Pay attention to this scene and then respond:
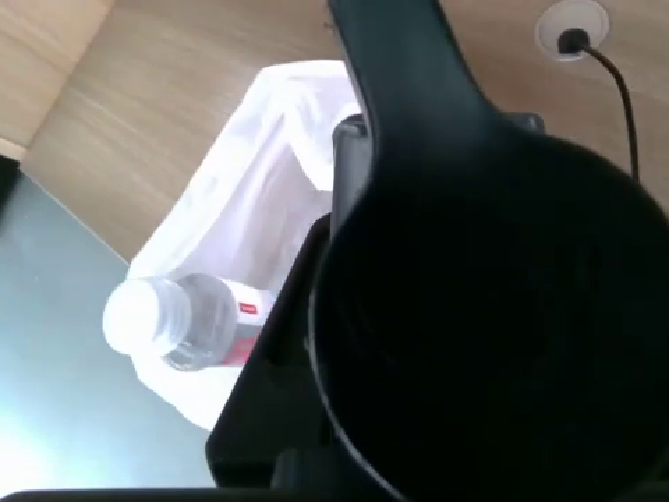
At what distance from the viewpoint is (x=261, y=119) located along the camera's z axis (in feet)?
1.26

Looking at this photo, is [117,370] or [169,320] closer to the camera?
[169,320]

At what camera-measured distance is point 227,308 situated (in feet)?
0.89

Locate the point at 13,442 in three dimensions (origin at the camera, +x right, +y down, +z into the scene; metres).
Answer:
(-1.033, 0.620, 1.558)

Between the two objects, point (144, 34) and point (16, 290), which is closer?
point (144, 34)

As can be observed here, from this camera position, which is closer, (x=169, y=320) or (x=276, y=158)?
(x=169, y=320)

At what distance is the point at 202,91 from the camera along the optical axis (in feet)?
1.80

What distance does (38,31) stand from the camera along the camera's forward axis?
601mm

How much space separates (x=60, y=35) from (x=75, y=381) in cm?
123.2

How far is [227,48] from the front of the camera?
0.55 metres

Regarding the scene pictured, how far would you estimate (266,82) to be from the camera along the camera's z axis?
373 millimetres

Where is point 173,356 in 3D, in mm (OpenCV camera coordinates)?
(-89, 59, 262)

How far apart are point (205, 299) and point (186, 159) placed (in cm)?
31.2

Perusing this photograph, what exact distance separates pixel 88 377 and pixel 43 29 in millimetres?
1199

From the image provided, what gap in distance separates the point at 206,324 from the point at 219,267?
16.2cm

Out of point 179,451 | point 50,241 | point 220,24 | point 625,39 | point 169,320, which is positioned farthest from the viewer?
point 50,241

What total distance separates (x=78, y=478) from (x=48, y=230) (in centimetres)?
88.3

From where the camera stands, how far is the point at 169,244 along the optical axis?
39.1cm

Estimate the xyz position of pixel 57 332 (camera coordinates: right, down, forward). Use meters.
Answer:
(-0.931, 0.276, 1.617)

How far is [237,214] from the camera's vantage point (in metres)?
0.40

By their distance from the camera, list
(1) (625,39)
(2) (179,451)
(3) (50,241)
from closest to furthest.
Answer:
1. (1) (625,39)
2. (2) (179,451)
3. (3) (50,241)

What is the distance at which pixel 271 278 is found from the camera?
1.399ft

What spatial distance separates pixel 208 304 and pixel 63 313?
5.331 ft
